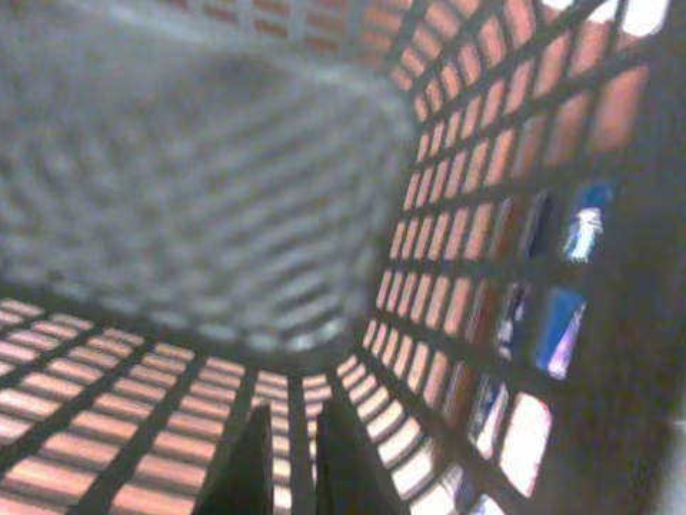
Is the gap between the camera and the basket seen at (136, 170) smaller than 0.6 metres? Yep
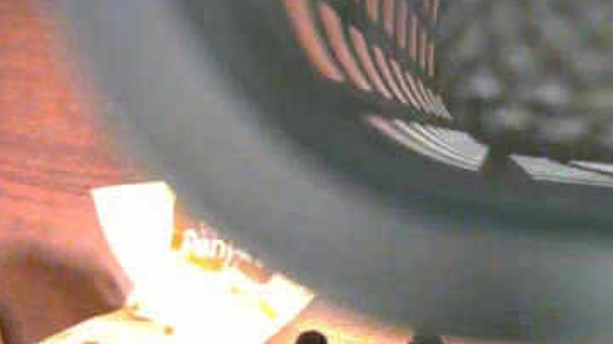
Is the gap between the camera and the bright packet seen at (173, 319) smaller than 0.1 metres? Nope
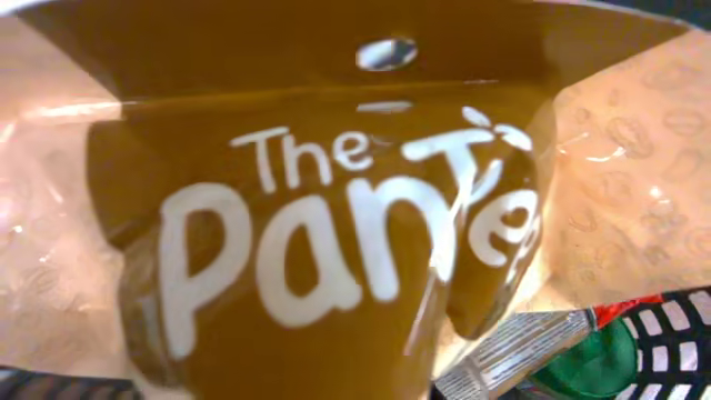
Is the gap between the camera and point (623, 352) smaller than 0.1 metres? Nope
